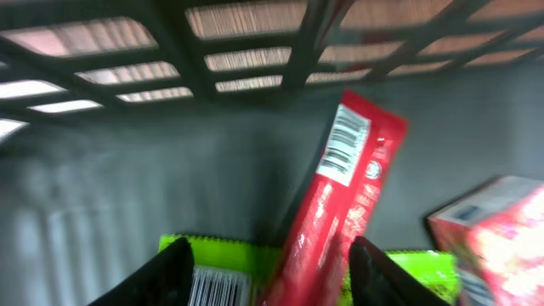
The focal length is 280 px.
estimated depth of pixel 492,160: 6 in
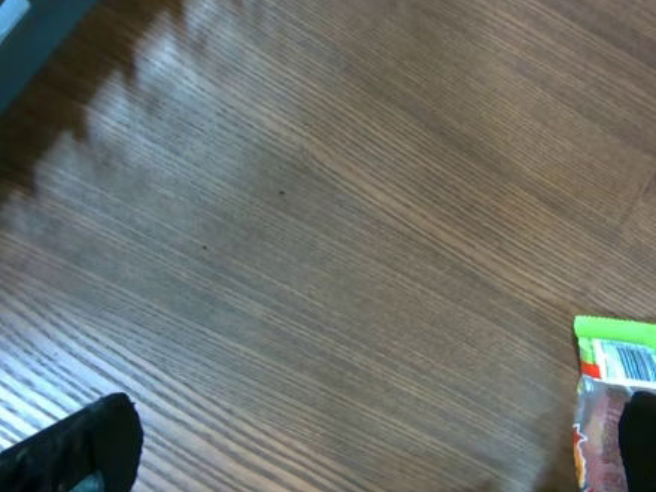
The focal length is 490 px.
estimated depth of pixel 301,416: 10 in
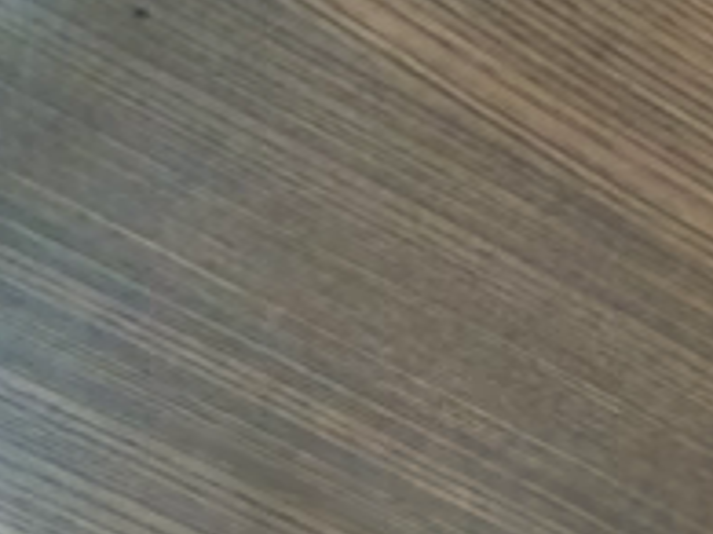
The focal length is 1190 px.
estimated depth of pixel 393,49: 10 in
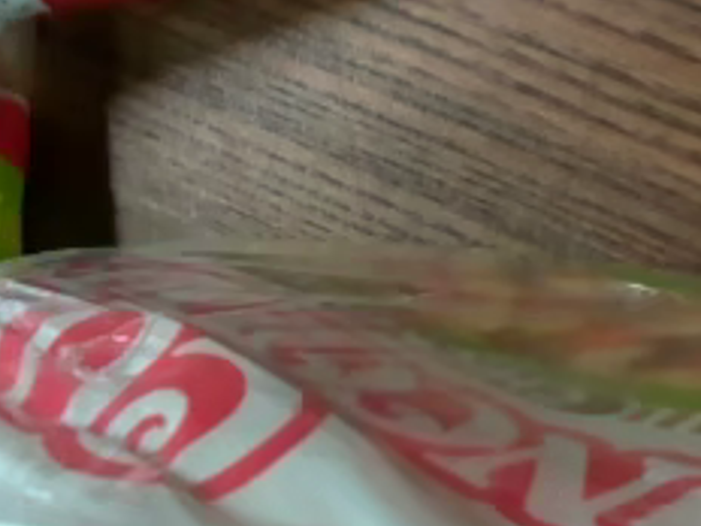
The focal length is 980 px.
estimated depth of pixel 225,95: 6 in
